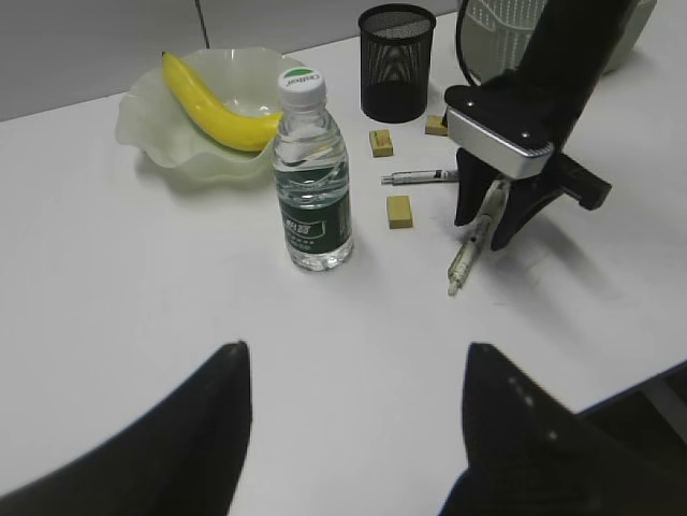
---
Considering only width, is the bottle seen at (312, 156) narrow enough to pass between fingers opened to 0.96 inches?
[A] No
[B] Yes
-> A
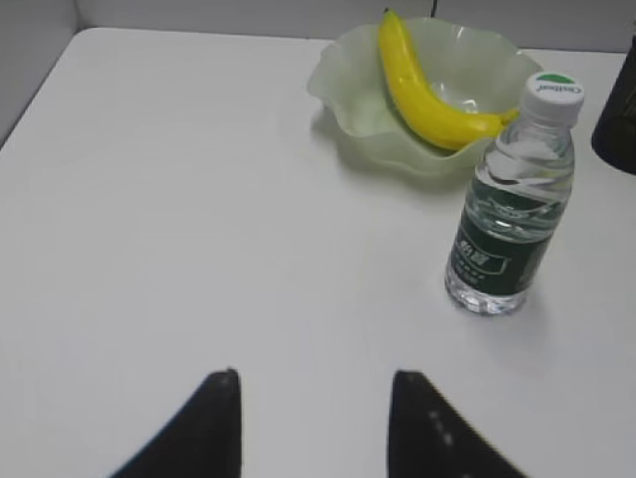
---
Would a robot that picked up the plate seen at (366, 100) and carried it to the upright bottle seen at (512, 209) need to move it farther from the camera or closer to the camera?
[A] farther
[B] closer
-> B
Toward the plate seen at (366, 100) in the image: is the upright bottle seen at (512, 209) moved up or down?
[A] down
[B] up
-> B
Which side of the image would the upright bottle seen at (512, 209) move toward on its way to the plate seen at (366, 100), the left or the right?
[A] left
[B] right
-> A
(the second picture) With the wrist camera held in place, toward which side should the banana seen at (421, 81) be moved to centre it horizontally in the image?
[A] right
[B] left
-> B
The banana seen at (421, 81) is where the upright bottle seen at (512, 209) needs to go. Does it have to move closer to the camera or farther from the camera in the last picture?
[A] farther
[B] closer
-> A
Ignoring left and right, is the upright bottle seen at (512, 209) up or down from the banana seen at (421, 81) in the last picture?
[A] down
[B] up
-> A
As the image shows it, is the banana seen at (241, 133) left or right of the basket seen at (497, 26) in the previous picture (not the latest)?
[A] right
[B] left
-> B
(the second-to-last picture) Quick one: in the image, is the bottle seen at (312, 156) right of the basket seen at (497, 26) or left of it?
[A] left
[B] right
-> A
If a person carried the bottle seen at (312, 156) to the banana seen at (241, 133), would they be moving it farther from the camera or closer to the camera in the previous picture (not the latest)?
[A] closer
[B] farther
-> B
